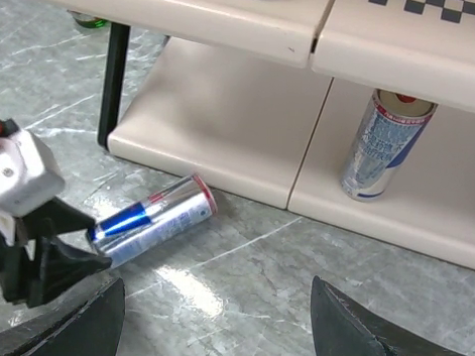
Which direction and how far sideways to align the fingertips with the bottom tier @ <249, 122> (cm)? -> Right by 2.7 centimetres.
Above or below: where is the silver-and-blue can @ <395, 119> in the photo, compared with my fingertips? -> Above.
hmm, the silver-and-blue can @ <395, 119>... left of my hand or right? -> Right.
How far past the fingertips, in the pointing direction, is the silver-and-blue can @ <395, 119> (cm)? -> Roughly 20.0 centimetres.
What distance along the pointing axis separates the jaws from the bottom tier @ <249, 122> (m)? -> Roughly 0.337 metres.
